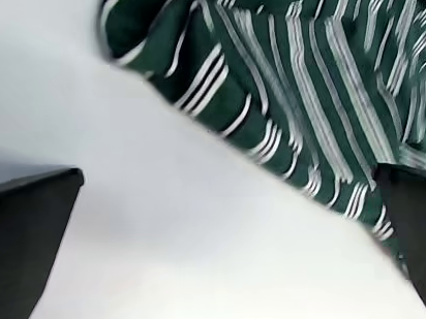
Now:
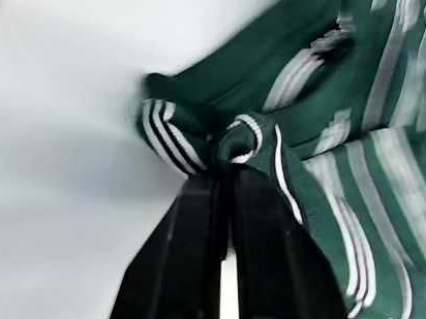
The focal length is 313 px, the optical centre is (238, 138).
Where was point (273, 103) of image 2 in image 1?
out of view
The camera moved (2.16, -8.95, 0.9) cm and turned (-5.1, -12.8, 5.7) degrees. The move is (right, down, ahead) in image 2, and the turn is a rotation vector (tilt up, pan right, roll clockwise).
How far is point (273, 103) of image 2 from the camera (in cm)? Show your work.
In image 1: out of view, so can't triangulate
Depth by eye ≈ 14.1 cm
